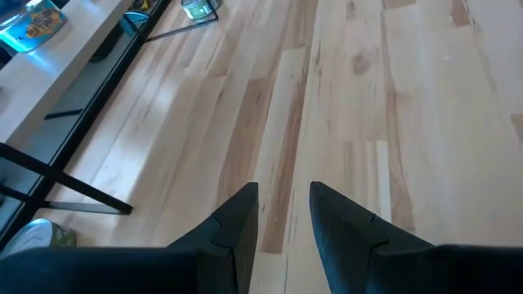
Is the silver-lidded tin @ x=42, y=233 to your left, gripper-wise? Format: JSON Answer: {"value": true}
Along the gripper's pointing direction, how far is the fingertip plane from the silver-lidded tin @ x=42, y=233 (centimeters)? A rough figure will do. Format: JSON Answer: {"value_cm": 17}
